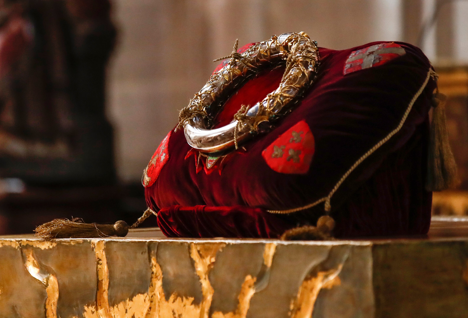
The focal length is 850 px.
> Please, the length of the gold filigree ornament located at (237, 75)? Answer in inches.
9.9 inches
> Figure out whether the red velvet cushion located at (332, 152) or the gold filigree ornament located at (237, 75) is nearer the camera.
the red velvet cushion
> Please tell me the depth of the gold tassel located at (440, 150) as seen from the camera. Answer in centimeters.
126.1 centimeters
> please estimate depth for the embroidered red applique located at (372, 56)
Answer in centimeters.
123.1 centimeters
